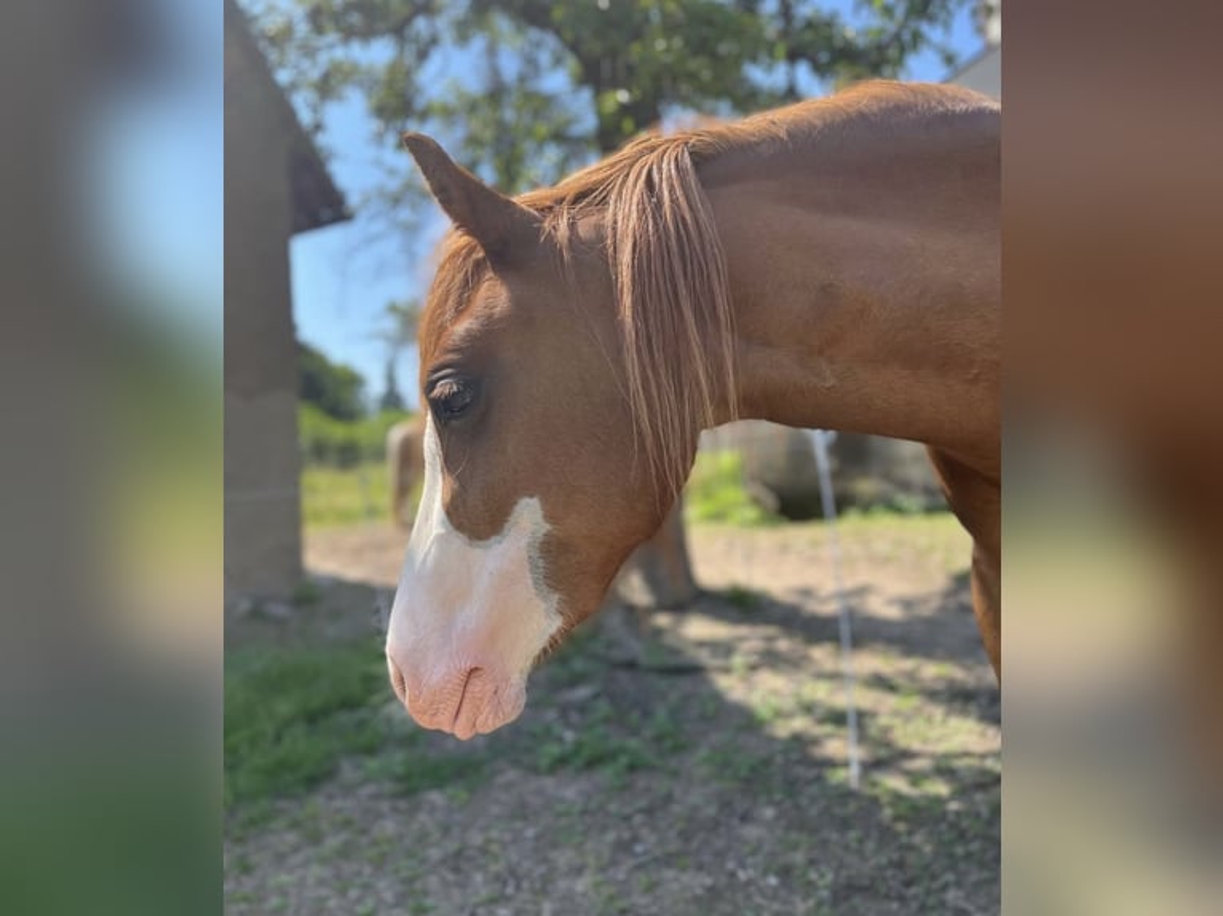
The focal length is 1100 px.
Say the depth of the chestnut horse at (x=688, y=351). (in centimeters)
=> about 105.2 cm
